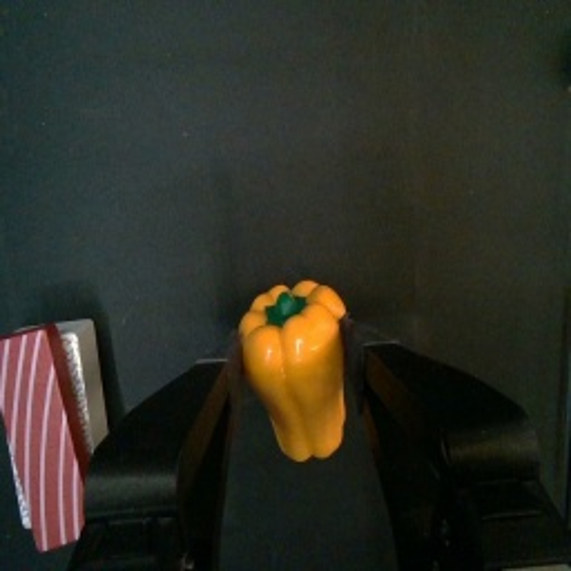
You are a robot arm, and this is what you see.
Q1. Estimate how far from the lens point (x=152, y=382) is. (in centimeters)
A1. About 18.0 cm

